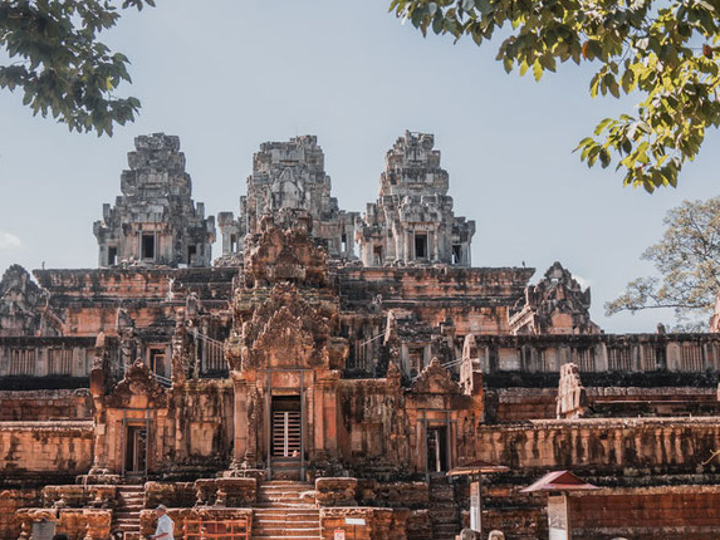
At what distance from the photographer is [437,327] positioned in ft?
131

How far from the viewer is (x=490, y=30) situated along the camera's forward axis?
7.71 m

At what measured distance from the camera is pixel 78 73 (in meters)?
14.0

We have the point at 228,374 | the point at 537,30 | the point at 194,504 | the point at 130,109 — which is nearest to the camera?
the point at 537,30

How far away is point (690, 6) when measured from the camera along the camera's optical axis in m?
7.35

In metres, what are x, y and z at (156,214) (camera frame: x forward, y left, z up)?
(52.86, 11.09, 3.04)

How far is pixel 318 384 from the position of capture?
24.4 metres

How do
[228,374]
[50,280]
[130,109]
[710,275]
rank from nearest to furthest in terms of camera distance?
[130,109] < [228,374] < [50,280] < [710,275]

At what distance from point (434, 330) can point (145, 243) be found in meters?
21.0

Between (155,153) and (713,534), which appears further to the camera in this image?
(155,153)

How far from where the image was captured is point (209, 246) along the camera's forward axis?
56664mm

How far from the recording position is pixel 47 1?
13.8m

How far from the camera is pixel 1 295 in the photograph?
39346 millimetres

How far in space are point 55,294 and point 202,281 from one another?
6632 millimetres

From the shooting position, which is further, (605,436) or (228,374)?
(228,374)

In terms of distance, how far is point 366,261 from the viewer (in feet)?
192

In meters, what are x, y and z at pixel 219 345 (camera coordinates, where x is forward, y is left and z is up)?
(30.39, 4.39, -2.37)

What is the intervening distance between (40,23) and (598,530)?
16.1 meters

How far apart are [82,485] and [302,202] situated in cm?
3629

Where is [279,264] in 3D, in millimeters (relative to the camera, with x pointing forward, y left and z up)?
(30549, 2524, 177)

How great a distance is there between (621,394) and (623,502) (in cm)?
1028

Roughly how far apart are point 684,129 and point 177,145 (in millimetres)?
50923
